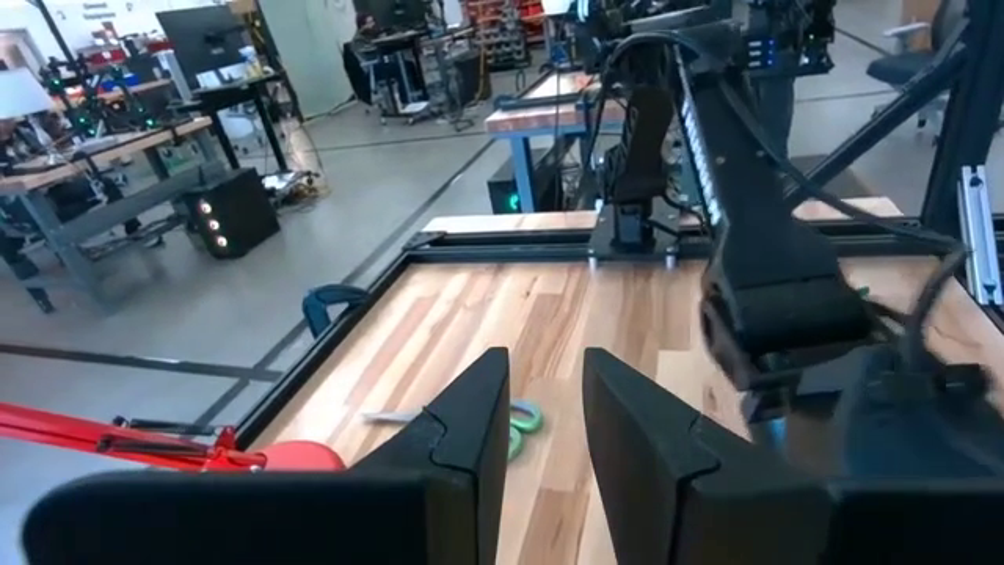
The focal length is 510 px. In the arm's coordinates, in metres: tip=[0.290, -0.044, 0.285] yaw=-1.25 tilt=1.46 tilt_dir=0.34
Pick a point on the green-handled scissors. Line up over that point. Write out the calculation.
Green-handled scissors: pixel (524, 410)
Where the gripper would land: below the picture
Error right in the picture ~ -0.033 m
Error up in the picture ~ 0.314 m
Picture right, in the arm's axes = (cos(yaw), sin(yaw)) = (cos(-1.25), sin(-1.25)) = (0.315, -0.949)
Picture up, in the arm's axes = (-sin(yaw), cos(yaw)) = (0.949, 0.315)
Move = error right * picture right + error up * picture up = -0.033 * (0.315, -0.949) + 0.314 * (0.949, 0.315) = (0.288, 0.130) m
New position = tip + move = (0.290, -0.044) + (0.288, 0.130) = (0.578, 0.086) m
Length of the move = sqrt(0.288**2 + 0.130**2) = 0.316 m
Lined up before moving (within 0.02 m)? 0.316 >= 0.02, so no
